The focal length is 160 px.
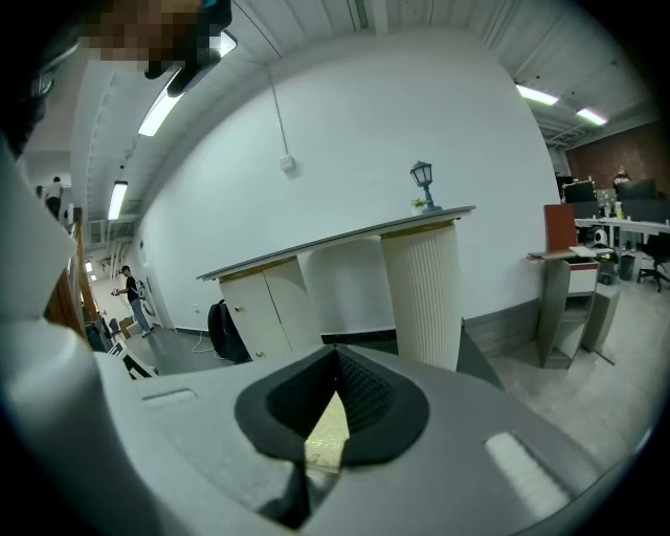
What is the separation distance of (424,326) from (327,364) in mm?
532

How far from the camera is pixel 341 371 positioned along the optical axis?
94 mm

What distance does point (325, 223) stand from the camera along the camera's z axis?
945 mm

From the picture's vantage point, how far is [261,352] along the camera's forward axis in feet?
1.932

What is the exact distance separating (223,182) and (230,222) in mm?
356

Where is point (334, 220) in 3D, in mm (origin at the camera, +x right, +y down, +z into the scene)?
(-6, -285, 928)

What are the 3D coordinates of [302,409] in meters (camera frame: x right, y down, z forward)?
(-0.019, 0.079, 0.070)

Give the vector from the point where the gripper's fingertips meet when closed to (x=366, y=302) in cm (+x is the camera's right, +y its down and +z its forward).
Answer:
(20.8, 16.7, 88.5)

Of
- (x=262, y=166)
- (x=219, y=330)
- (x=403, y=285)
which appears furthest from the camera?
(x=219, y=330)

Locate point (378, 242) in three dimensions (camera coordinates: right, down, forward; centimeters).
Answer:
(24.9, -14.8, 89.6)

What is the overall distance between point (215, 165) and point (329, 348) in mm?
1708

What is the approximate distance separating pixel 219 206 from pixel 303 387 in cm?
154.2

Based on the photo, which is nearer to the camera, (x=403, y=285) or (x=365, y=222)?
(x=403, y=285)

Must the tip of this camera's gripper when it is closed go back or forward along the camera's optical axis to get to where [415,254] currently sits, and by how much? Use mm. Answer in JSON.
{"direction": "forward", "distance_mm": 345}

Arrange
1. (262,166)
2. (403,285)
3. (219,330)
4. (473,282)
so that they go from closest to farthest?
(403,285) < (473,282) < (262,166) < (219,330)

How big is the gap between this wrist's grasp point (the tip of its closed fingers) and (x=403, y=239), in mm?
437

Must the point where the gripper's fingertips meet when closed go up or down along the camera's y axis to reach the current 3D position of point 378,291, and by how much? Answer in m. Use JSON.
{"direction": "down", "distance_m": 0.095}

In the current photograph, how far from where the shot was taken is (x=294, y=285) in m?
0.667

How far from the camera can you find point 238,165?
3.276 feet

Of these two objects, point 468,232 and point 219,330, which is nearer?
point 468,232

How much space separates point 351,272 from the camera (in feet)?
3.199

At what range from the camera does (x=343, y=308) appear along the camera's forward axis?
3.415 feet

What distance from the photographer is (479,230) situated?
0.730 m

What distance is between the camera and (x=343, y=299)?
102.7 cm

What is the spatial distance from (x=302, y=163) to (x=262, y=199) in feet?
1.222

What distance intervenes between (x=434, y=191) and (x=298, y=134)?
920 millimetres

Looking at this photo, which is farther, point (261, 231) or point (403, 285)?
point (261, 231)
